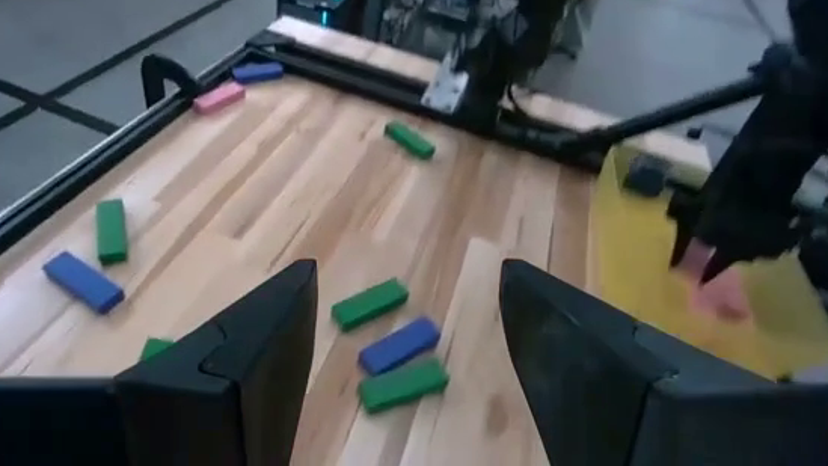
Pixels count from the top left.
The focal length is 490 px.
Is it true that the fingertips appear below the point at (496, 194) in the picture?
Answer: yes
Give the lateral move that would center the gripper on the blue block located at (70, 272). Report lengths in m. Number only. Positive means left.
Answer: 0.280
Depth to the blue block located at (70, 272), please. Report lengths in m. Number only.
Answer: 0.435
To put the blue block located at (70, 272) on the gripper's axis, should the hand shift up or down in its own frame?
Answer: down
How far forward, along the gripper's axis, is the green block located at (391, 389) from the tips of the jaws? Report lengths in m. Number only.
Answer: 0.226
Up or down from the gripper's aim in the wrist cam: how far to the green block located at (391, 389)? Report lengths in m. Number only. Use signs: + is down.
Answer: 0.228
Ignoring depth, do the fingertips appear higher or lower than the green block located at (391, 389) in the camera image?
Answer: higher
